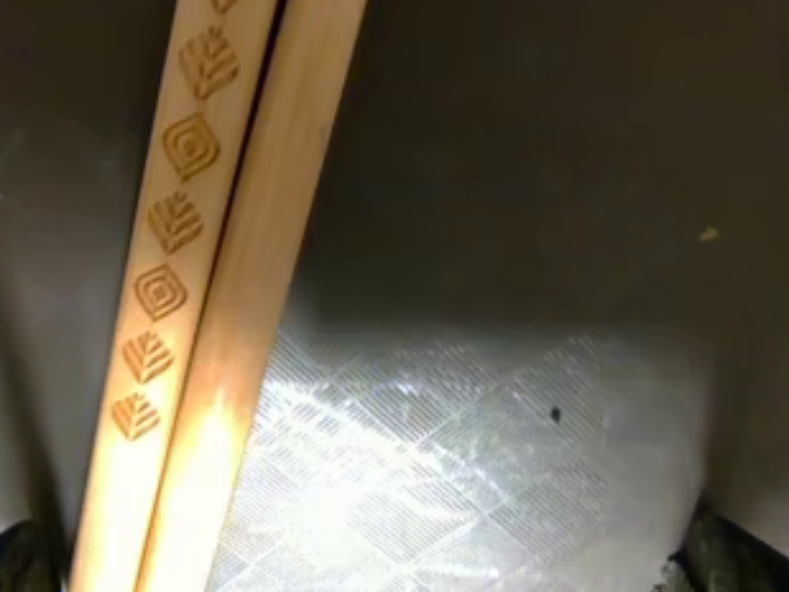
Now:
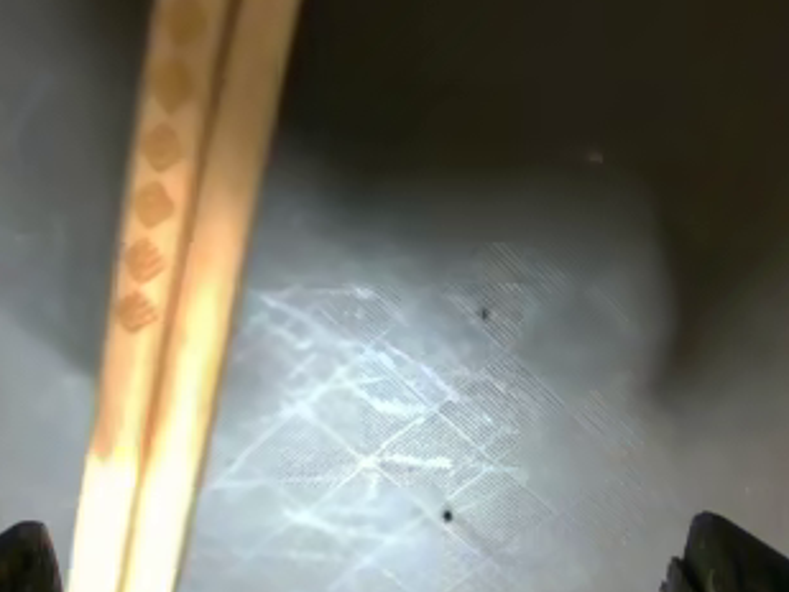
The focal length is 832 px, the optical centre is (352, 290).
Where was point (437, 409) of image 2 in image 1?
[489, 515]
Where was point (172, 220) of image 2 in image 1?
[183, 313]
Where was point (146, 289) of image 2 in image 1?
[148, 391]
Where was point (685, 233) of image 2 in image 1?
out of view
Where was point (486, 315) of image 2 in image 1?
[557, 415]
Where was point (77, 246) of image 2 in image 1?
[60, 326]
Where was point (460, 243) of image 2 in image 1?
[534, 335]
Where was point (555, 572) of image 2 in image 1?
out of view
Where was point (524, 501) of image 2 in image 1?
out of view
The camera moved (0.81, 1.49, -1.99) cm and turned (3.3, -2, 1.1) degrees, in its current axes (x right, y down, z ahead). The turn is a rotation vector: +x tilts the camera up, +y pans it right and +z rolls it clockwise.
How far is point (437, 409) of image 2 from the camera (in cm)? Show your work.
In image 1: (489, 515)
Lens distortion: small
Corrected for the turn = (489, 515) rotated by (-3.3, 2, -1.1) degrees = (527, 566)
Parallax in y = 566 - 409 = 157 px
Pixels from centre = 566 - 290 = 276 px
Depth = (focal length * move down - pixels from centre * move ahead) / parallax = (832 * 1.49 - 276 * (-1.99)) / 157 = (1239.68 - (-549.24)) / 157 = 1788.92 / 157 = 11.4 cm
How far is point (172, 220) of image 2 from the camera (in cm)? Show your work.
In image 1: (183, 313)
Lens distortion: small
Corrected for the turn = (183, 313) rotated by (-3.3, 2, -1.1) degrees = (213, 364)
Parallax in y = 364 - 220 = 144 px
Pixels from centre = 364 - 290 = 74 px
Depth = (focal length * move down - pixels from centre * move ahead) / parallax = (832 * 1.49 - 74 * (-1.99)) / 144 = (1239.68 - (-147.26)) / 144 = 1386.94 / 144 = 9.6 cm
